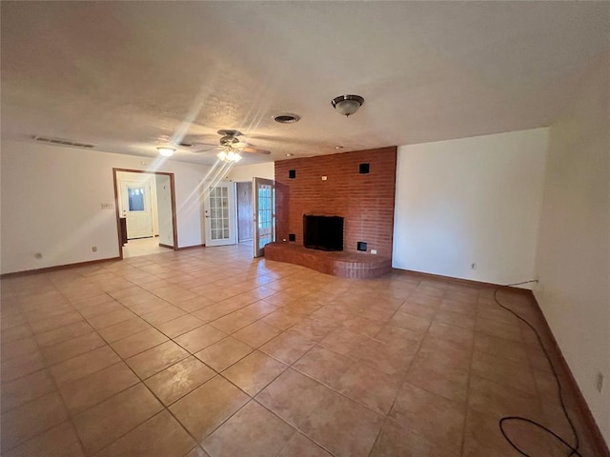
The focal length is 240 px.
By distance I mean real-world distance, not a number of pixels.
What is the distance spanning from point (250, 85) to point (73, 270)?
5342 mm

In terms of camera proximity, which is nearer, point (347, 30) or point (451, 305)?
point (347, 30)

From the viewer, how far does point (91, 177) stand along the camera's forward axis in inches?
202

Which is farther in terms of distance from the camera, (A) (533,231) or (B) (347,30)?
(A) (533,231)

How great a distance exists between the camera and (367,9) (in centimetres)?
125

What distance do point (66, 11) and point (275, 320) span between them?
2.86 metres

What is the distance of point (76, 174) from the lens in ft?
16.1

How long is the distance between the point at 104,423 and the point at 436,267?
4.65 meters

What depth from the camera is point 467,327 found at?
270 cm

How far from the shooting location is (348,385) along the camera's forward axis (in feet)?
6.05

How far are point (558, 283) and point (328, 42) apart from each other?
10.2 ft

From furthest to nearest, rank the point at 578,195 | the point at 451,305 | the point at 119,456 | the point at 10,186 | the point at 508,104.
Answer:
the point at 10,186, the point at 451,305, the point at 508,104, the point at 578,195, the point at 119,456

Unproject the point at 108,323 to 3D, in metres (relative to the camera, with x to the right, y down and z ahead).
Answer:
(-2.24, 1.08, 2.74)

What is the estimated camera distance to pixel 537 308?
3119mm

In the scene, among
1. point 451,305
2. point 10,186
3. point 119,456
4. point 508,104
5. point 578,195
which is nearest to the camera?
point 119,456

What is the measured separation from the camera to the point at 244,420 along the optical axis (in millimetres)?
1535

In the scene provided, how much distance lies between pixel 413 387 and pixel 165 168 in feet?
22.7

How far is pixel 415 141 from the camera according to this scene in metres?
4.19

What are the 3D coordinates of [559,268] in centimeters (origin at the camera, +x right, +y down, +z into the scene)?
(258, 41, 245)

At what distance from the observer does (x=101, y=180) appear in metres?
5.26

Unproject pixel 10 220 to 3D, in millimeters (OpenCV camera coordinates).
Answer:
(-5206, -143, 4254)

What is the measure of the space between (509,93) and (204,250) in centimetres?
678
